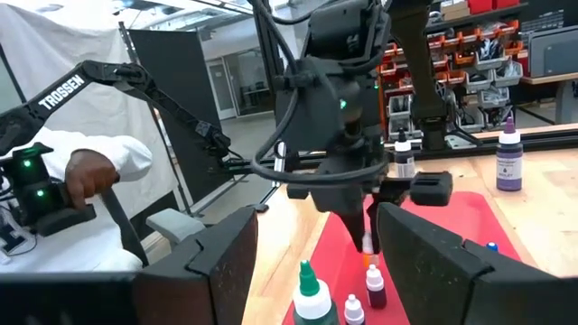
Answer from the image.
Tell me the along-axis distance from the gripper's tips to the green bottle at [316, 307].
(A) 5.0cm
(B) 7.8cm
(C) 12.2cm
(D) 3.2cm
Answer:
(B) 7.8cm
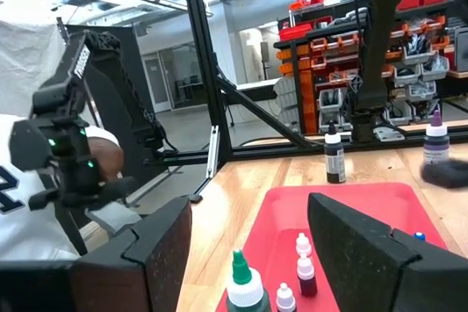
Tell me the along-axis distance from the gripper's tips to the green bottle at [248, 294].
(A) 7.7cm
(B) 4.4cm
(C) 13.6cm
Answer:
(A) 7.7cm
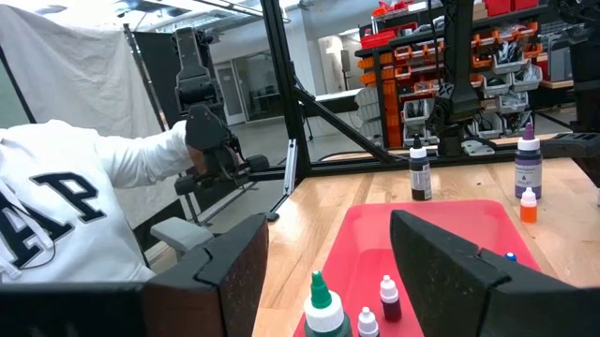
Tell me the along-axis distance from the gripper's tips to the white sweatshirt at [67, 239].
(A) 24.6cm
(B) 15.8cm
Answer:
(A) 24.6cm
